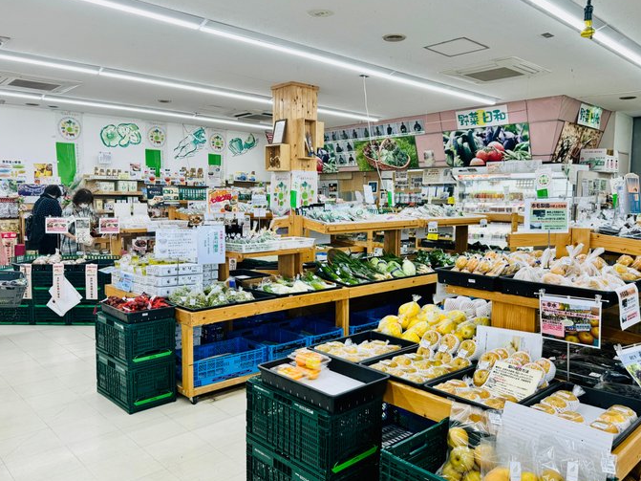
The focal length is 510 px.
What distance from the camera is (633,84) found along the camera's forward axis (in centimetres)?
816

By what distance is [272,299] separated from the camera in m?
4.57

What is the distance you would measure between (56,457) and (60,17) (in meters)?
4.43

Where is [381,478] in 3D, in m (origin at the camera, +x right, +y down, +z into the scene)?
(0.23, 0.91, 1.93)

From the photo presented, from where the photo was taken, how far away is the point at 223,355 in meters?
4.42

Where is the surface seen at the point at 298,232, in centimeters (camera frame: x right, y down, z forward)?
(-24, -8, 559)

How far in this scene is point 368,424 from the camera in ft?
7.87

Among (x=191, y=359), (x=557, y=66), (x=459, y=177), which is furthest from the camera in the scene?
(x=459, y=177)

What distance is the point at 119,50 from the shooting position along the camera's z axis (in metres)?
6.62

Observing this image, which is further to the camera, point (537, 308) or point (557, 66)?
point (557, 66)

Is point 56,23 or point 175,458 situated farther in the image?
point 56,23

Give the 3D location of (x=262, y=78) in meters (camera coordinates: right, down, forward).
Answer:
(-0.92, -2.54, 8.08)

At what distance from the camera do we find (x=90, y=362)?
5.12 meters

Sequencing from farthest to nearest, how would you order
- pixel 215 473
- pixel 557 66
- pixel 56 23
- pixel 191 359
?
pixel 557 66
pixel 56 23
pixel 191 359
pixel 215 473

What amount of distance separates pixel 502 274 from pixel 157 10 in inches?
170

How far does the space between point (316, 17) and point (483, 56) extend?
8.51ft

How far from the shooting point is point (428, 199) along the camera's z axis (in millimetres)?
11590

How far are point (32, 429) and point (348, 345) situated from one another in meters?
2.43

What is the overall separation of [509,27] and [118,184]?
29.9 feet

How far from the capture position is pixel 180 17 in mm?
5375

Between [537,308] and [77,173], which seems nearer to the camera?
[537,308]

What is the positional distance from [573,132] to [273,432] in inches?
368

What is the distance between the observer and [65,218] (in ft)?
22.5
